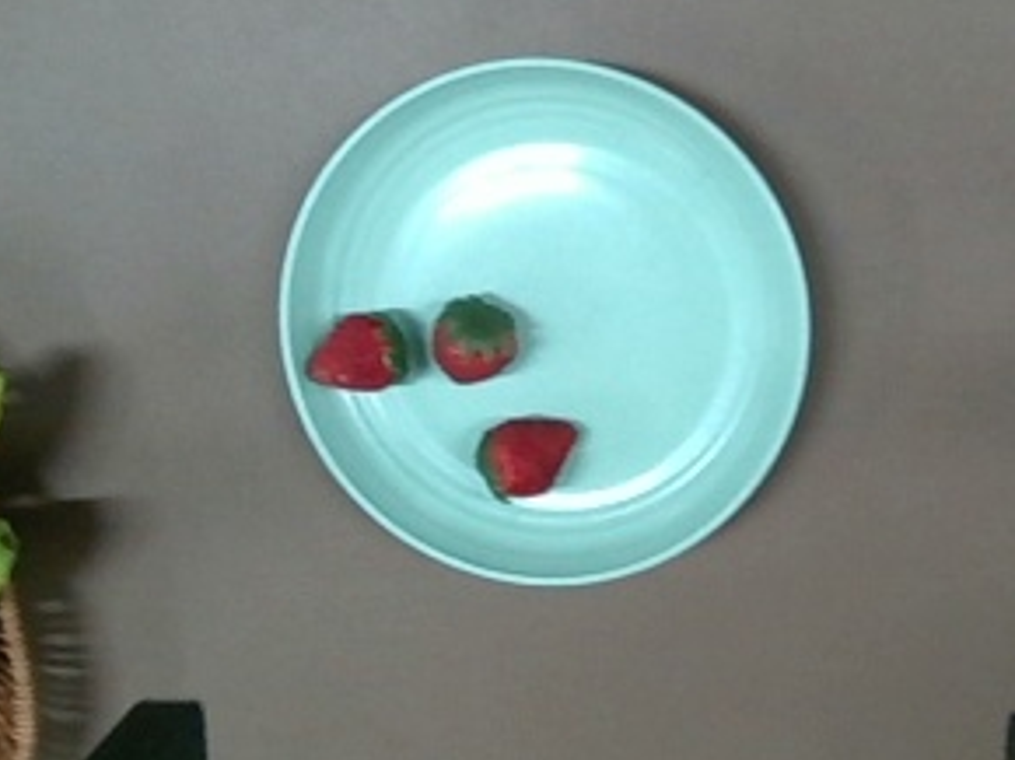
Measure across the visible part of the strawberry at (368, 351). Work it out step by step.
Actual size ~ 3.4 cm
Edge pixels: (313, 351), (404, 351)
Apparent size = 404 - 313 = 91 px
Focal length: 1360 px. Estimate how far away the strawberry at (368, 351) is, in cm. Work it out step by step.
Depth = focal length * actual size / apparent size = 1360 * 3.4 / 91 = 50.8 cm
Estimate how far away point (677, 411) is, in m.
0.524
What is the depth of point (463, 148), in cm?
51.8
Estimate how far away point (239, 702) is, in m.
0.564
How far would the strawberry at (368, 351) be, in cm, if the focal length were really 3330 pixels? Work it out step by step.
Depth = focal length * actual size / apparent size = 3330 * 3.4 / 91 = 124.4 cm
